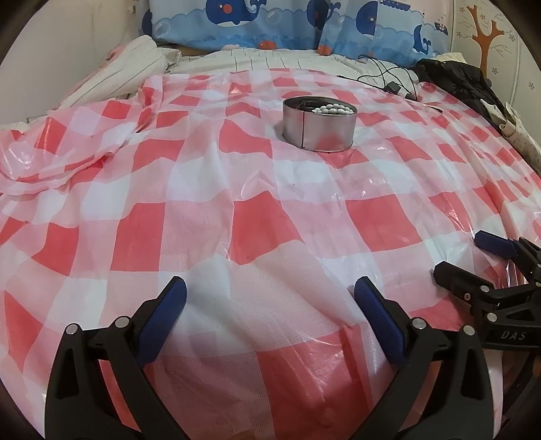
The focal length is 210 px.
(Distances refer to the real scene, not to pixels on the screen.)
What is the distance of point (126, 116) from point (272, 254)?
1.312ft

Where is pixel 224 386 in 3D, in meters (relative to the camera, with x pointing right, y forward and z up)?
(-0.022, 0.077, -0.080)

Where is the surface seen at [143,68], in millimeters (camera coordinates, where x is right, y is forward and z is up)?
(-395, 434, 480)

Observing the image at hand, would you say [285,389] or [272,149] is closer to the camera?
[285,389]

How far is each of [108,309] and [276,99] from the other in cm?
40.5

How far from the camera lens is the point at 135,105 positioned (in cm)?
32.1

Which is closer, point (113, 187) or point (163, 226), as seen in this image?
point (163, 226)

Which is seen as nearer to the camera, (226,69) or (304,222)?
(304,222)

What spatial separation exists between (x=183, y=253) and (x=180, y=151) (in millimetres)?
117

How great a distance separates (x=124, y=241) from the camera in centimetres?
13.1

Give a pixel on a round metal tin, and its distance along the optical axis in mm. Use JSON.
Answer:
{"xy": [320, 123], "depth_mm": 215}

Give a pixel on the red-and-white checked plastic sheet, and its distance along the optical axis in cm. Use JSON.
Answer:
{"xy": [202, 216], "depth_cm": 14.4}

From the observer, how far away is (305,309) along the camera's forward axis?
0.104 m

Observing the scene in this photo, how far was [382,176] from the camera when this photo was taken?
7.48 inches

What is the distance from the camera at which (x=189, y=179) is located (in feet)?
0.546

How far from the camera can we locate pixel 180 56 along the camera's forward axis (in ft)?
2.057

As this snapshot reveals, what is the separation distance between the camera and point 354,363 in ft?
0.272

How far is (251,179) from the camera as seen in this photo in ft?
0.560

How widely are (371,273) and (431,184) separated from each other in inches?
6.15
